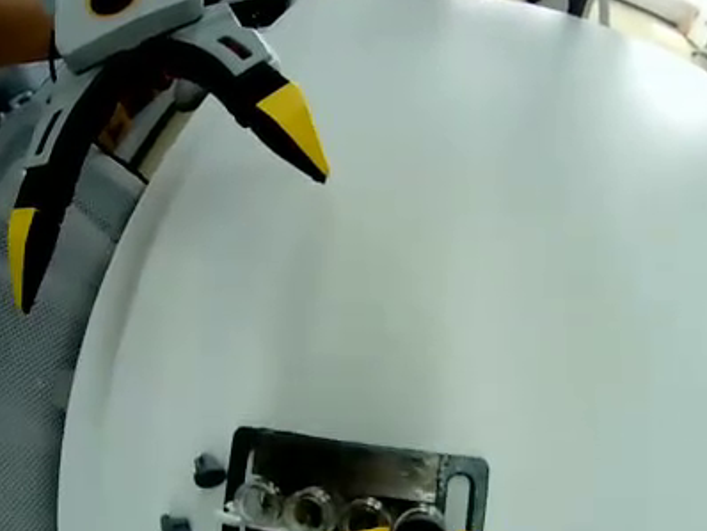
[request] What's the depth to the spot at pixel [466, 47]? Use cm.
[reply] 38.1 centimetres
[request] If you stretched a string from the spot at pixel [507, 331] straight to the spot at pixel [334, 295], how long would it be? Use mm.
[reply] 104 millimetres
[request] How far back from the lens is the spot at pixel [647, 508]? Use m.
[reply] 0.133 metres
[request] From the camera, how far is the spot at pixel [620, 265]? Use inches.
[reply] 8.6 inches
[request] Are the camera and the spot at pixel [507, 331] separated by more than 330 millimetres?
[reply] no
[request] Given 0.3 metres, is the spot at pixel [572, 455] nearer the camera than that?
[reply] yes
